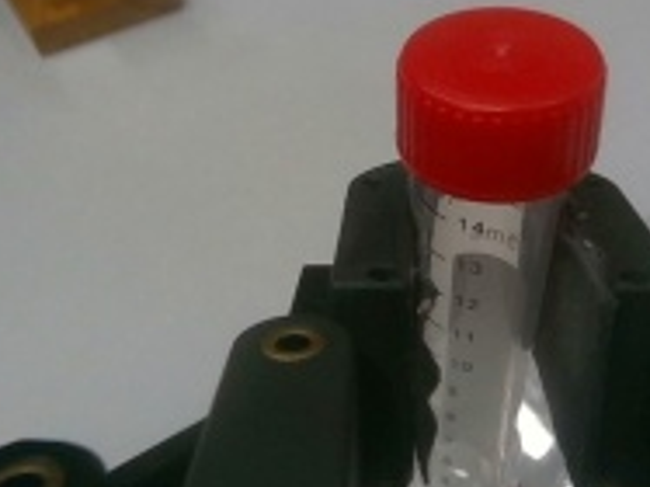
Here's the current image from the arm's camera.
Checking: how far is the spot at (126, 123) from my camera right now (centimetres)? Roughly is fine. 30cm
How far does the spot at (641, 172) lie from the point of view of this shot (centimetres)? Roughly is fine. 26cm
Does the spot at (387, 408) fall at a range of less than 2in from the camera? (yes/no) no
